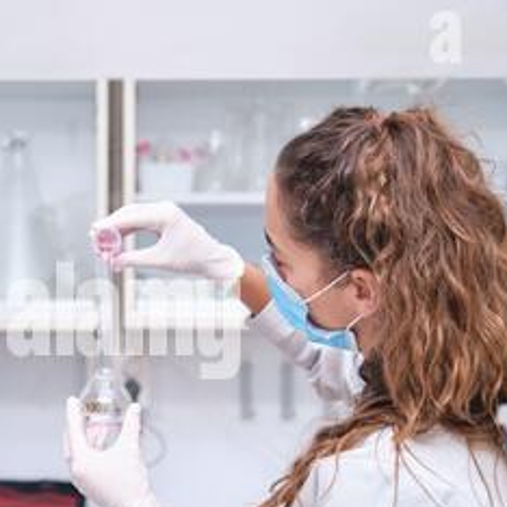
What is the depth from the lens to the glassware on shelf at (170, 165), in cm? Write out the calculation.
Opposite edges: (136, 168), (196, 168)
Real size parallel to the image plane: about 10.8 cm
Size in pixels = 196 - 136 = 60 px
Focal length: about 970 px
Distance from the camera = focal length * real size / size in pixels = 970 * 10.8 / 60 = 174.6 cm
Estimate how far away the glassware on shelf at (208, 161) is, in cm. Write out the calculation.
Opposite edges: (212, 129), (208, 193)
Real size parallel to the image plane: about 11.7 cm
Size in pixels = sqrt((212 - 208)^2 + (193 - 129)^2) = 64 px
Distance from the camera = focal length * real size / size in pixels = 970 * 11.7 / 64 = 177.3 cm
